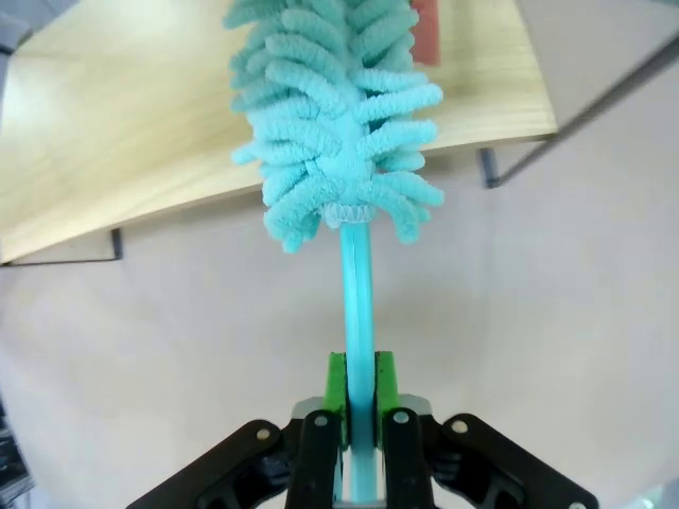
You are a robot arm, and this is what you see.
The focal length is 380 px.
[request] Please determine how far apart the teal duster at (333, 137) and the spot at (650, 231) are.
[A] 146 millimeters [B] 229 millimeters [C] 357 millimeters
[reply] [C]
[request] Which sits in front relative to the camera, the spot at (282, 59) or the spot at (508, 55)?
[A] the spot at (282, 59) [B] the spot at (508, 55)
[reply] [A]
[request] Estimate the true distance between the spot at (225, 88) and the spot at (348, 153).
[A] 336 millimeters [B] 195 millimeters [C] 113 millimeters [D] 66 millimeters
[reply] [C]
